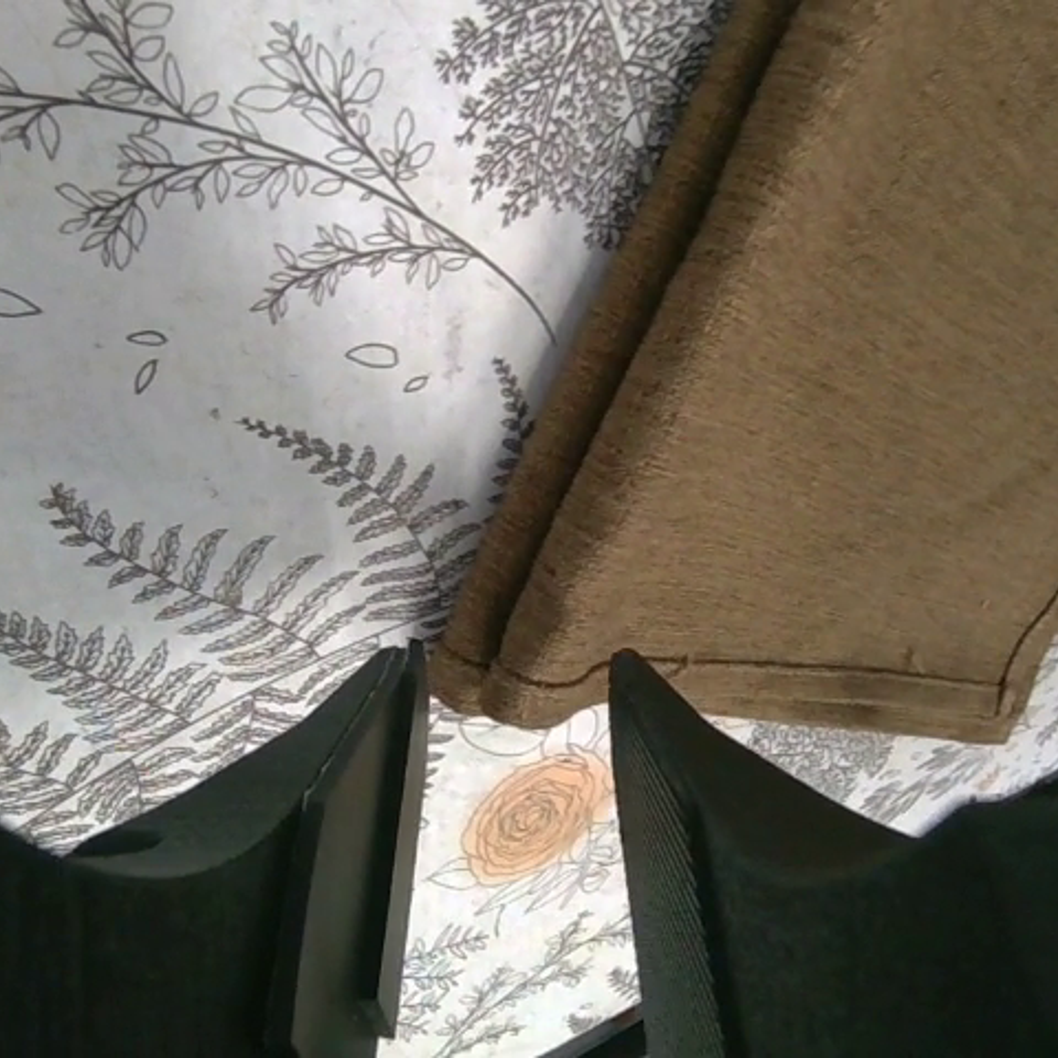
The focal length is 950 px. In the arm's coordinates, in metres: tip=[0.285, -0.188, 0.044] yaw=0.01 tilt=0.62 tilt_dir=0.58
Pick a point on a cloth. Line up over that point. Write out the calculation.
Cloth: at (1030, 208)
Where the gripper would land: (421, 562)
Gap right in the picture: about 0.144 m
Gap up in the picture: about 0.049 m
Picture right, in the arm's axes = (cos(yaw), sin(yaw)) = (cos(0.01), sin(0.01)) = (1.000, 0.010)
Picture up, in the arm's axes = (-sin(yaw), cos(yaw)) = (-0.010, 1.000)
Move = gap right * picture right + gap up * picture up = 0.144 * (1.000, 0.010) + 0.049 * (-0.010, 1.000) = (0.144, 0.050) m
Goal = tip + move = (0.285, -0.188) + (0.144, 0.050) = (0.429, -0.138) m
Distance to move = sqrt(0.144^2 + 0.050^2) = 0.152 m
Lined up to begin with (within 0.02 m)? 0.152 >= 0.02, so no
